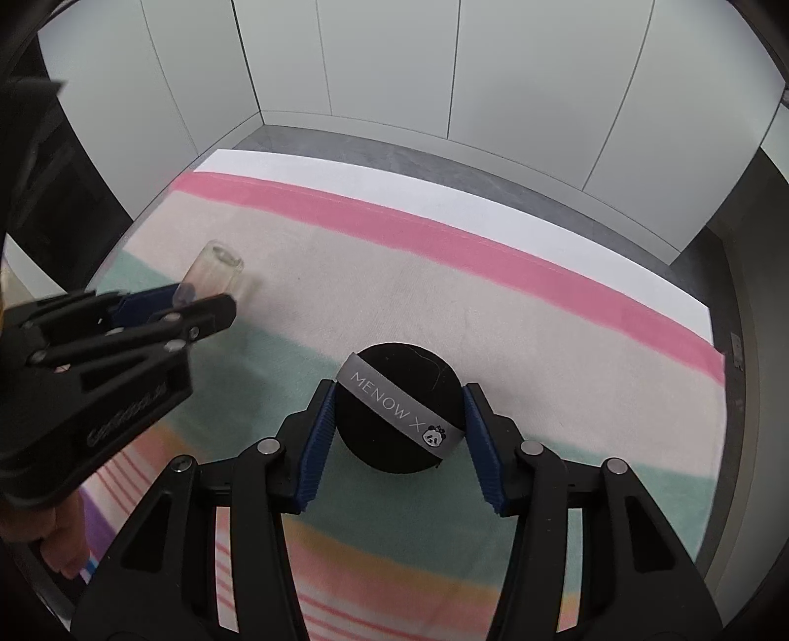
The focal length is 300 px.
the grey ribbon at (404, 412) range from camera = 112 millimetres.
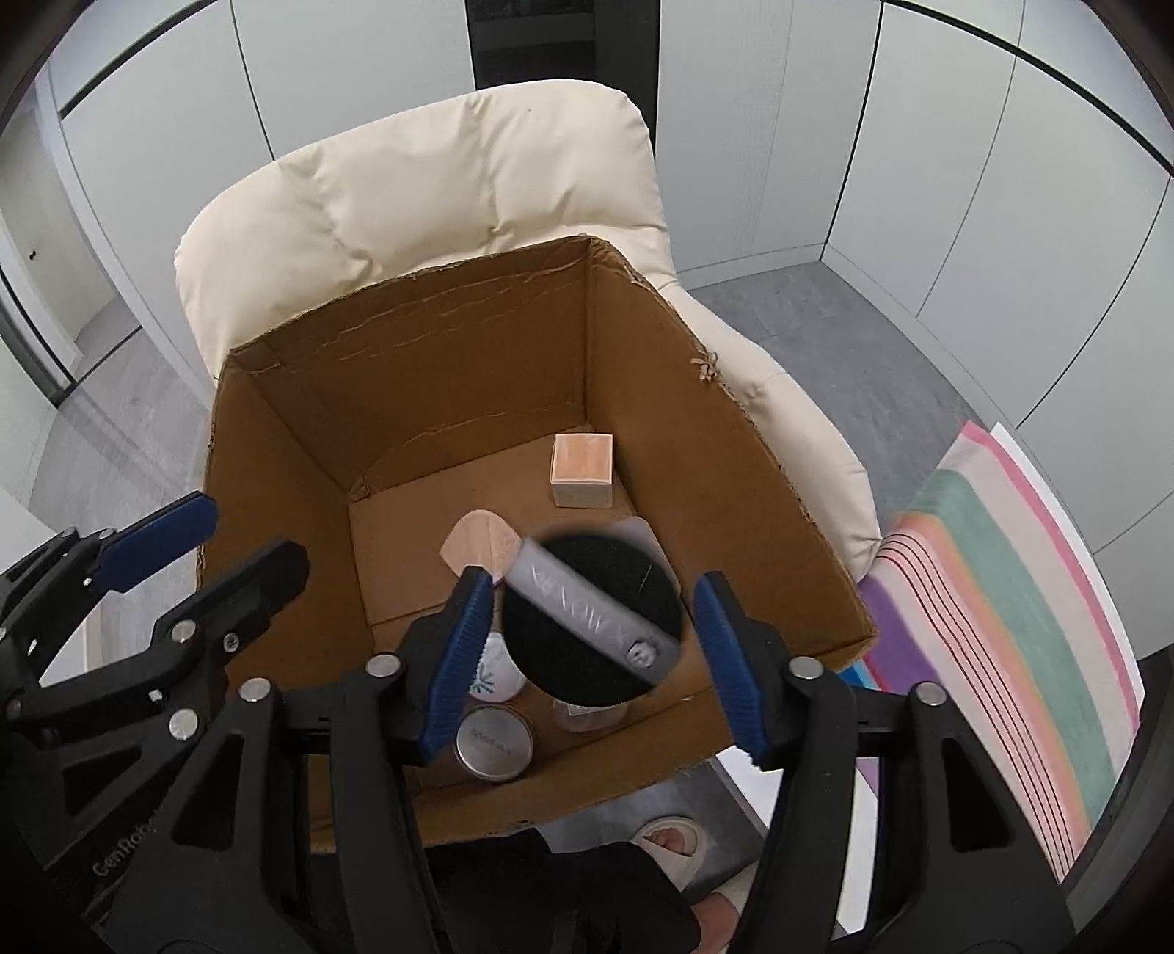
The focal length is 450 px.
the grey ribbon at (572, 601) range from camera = 115 millimetres.
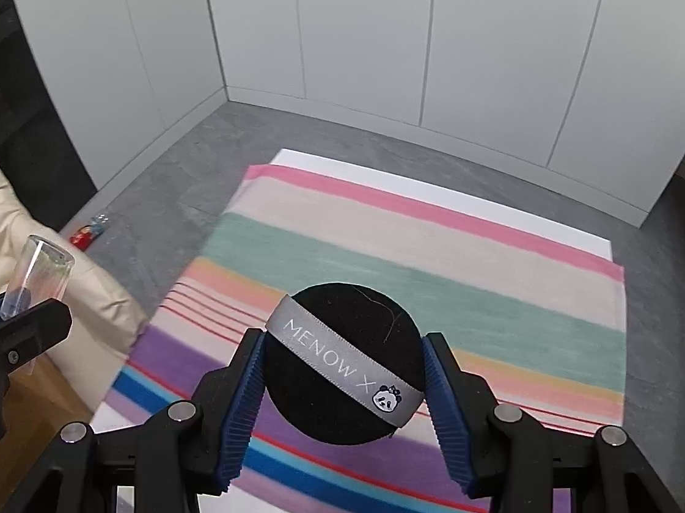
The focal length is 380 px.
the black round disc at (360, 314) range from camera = 121 millimetres.
